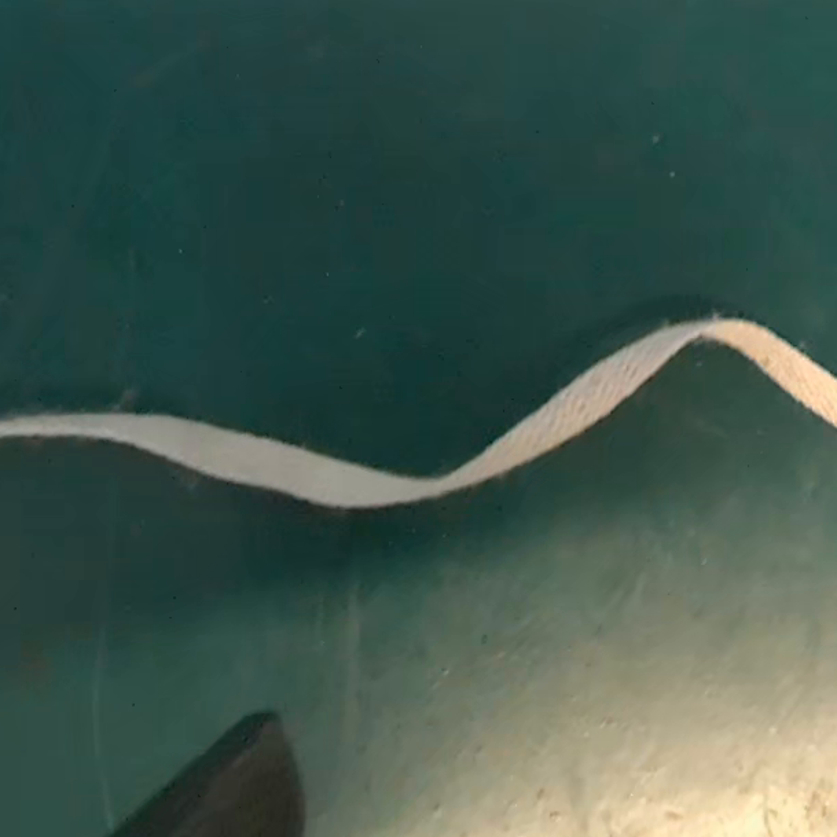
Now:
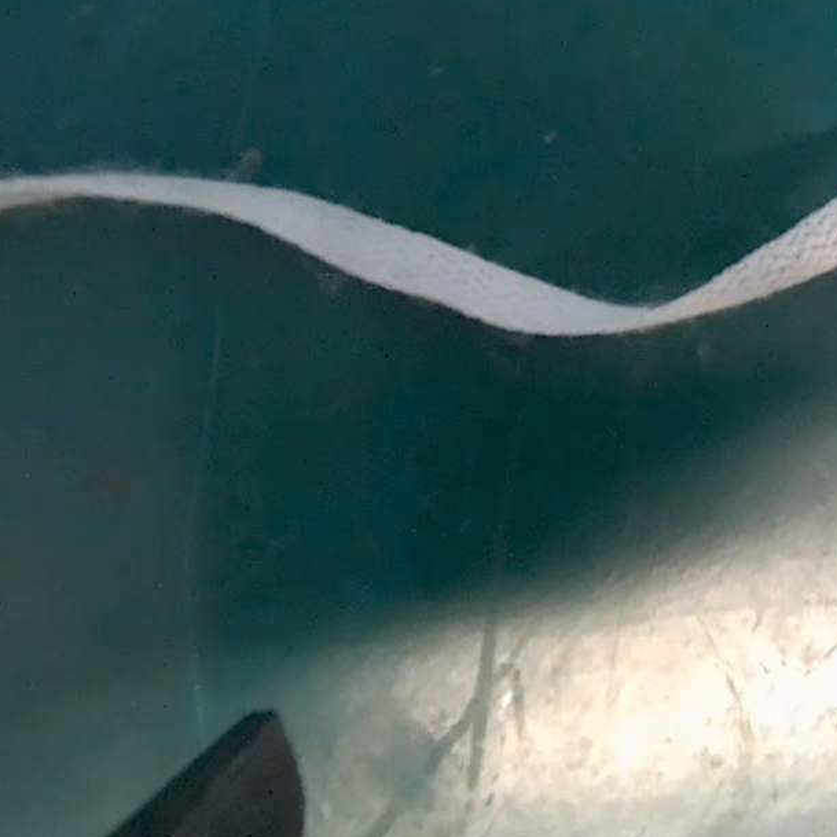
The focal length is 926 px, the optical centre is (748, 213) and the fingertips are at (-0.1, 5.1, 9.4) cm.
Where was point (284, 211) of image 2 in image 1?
[156, 431]
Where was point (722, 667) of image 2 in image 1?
[550, 737]
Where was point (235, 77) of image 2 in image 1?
[112, 330]
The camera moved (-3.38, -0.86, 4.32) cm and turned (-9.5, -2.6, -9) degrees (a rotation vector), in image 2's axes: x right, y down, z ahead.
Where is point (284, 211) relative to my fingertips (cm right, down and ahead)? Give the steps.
In image 1: (156, 431)
Lens distortion: small
Without the rotation = (156, 431) rotated by (9.5, 2.6, 9) degrees = (209, 183)
Shift in x = 209 - 284 = -75 px
Pixels from centre = 209 - 748 = -539 px
Depth = (focal length * move right - pixels from centre * move ahead) / shift = (926 * (-3.38) - (-539) * 4.32) / (-75) = (-3129.88 - (-2328.48)) / (-75) = -801.4 / (-75) = 10.7 cm
Right of the camera = (x - centre x) * depth / focal length = (284 - 748) * 10.7 / 926 = -5.4 cm
Down from the camera = (y - centre y) * depth / focal length = (211 - 213) * 10.7 / 926 = 0.0 cm
Offset = (right, down, depth) - fingertips = (-5.4, 0.0, 10.7) - (-0.1, 5.1, 9.4) = (-5.3, -5.1, 1.3) cm
Between the fingers? no
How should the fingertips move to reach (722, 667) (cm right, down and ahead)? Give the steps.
In image 1: (550, 737)
Lens distortion: small
Without the rotation = (550, 737) rotated by (9.5, 2.6, 9) degrees = (544, 517)
Shift in x = 544 - 722 = -178 px
Pixels from centre = 544 - 748 = -204 px
Depth = (focal length * move right - pixels from centre * move ahead) / shift = (926 * (-3.38) - (-204) * 4.32) / (-178) = (-3129.88 - (-881.28)) / (-178) = -2248.6 / (-178) = 12.6 cm
Right of the camera ≈ -0.3 cm
Down from the camera ≈ 5.7 cm
Offset = (right, down, depth) - fingertips = (-0.3, 5.7, 12.6) - (-0.1, 5.1, 9.4) = (-0.2, 0.6, 3.2) cm
Between the fingers? no
